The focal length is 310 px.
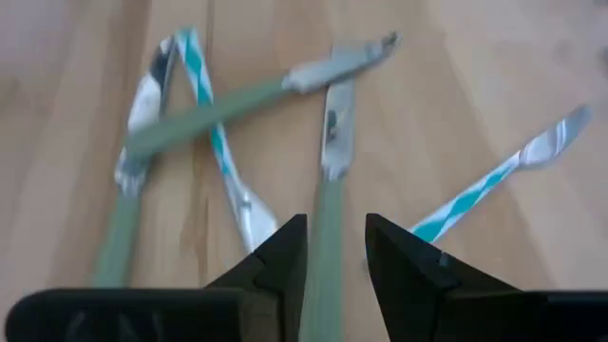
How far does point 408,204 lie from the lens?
0.592 feet

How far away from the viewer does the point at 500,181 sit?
0.195 m

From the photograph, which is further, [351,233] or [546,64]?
[546,64]

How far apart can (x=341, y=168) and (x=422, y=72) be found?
11.2 centimetres

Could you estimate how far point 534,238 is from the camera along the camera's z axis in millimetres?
179

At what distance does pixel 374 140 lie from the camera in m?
0.199

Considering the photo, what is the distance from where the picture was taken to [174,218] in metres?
0.162

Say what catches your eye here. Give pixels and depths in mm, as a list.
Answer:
- green-handled knife [327, 242]: 160 mm

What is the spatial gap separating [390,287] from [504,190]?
152 millimetres

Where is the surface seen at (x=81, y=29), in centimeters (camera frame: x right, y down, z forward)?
(-16.0, -10.2, 21.8)

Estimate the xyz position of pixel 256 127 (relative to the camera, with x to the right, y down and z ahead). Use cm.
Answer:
(-3.0, -2.8, 19.4)

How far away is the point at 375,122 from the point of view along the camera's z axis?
0.207m

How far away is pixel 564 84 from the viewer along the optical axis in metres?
0.245

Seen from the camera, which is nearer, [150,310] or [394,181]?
[150,310]

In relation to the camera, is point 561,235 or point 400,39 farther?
point 400,39

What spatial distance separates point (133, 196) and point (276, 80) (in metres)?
0.112

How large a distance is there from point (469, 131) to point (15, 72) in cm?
30.0

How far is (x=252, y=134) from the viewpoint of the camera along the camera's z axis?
0.191m
